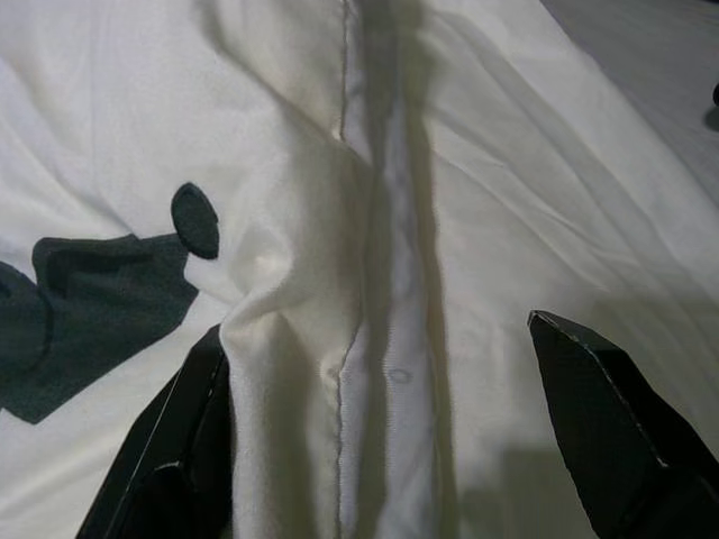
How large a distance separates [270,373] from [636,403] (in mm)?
62

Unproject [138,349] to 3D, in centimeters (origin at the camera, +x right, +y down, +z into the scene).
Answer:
(-6.2, 2.4, 12.7)

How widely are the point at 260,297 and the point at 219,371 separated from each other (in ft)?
0.053

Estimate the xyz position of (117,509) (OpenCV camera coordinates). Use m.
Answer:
(-0.033, 0.034, 0.063)

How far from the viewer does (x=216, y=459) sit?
7.4 centimetres

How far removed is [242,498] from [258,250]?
0.044 metres

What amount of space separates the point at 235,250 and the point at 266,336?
1.9 cm

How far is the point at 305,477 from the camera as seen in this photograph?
9.0 cm

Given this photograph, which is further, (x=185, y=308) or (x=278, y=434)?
(x=185, y=308)

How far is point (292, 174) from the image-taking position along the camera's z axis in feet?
0.317

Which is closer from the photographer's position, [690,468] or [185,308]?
[690,468]

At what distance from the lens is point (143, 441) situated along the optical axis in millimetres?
69

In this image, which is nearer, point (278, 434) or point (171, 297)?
point (278, 434)

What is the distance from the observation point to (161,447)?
67 mm

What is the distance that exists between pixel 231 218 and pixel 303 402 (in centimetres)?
3.9

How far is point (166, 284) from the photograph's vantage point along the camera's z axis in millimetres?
121

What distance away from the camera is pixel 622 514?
7.5cm

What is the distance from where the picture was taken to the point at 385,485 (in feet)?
0.312

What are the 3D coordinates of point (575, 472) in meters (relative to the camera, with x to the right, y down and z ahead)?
(0.040, 0.039, 0.084)

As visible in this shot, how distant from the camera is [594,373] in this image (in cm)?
8.7

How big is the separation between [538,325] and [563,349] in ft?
0.038
